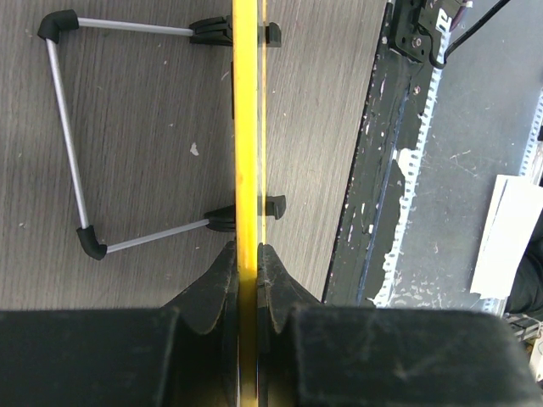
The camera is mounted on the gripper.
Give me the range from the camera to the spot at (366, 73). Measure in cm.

39.7

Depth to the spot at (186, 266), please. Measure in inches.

12.1

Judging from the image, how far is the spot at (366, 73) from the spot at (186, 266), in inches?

10.8

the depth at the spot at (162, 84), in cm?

26.5

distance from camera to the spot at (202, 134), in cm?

29.2

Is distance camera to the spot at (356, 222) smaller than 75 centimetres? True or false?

true

